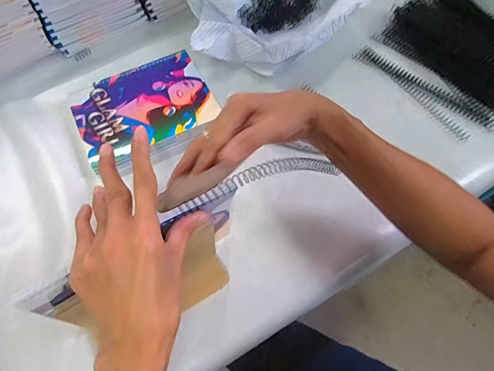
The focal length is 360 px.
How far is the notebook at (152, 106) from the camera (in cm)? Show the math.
Edges: (79, 137), (209, 89)
Actual size ≈ 20.3 cm
Size in the image = √((209 - 79)² + (137 - 89)²) = 139 px
Distance = focal length · actual size / size in the image = 360 · 20.3 / 139 = 52.6 cm
